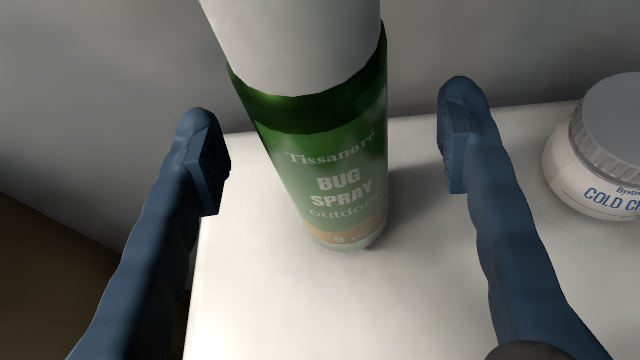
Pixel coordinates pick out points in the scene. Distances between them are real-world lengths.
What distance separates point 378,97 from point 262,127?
42mm

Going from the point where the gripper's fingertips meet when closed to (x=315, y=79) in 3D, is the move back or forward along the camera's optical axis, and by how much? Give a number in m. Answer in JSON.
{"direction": "back", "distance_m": 0.057}

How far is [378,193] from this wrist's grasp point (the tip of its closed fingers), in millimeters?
48

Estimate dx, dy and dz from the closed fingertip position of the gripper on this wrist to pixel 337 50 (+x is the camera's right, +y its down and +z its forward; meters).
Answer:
(0.001, -0.014, -0.063)

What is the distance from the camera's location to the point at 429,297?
0.779ft

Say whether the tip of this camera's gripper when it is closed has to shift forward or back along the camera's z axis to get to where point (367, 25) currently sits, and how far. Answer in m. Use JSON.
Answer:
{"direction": "back", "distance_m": 0.060}

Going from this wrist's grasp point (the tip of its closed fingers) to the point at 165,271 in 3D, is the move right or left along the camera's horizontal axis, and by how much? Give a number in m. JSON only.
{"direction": "left", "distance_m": 0.046}

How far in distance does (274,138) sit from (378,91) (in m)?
0.040

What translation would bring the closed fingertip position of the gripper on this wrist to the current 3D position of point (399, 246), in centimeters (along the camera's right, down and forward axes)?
(4.6, 6.3, 7.8)

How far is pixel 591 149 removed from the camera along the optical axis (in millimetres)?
211

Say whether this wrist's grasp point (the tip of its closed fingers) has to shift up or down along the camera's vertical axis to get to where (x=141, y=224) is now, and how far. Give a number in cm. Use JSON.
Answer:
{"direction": "down", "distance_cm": 3.5}

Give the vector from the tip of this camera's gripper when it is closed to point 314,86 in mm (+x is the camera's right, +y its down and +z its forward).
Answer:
(-5, -6, -54)

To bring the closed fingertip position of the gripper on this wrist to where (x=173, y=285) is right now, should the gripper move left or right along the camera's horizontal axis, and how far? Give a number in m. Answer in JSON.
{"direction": "left", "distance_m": 0.045}

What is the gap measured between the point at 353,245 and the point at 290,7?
17.0 cm

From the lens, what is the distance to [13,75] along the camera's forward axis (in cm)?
27.5

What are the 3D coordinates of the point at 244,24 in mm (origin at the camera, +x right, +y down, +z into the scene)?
(-19, -39, 102)

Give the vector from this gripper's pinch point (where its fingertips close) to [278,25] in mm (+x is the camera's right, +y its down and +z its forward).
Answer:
(-14, -16, -75)

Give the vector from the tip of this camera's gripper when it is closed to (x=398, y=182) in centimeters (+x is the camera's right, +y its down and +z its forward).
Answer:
(4.9, 2.4, 9.9)

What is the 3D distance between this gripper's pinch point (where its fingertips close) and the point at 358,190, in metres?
0.031

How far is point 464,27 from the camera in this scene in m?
0.243
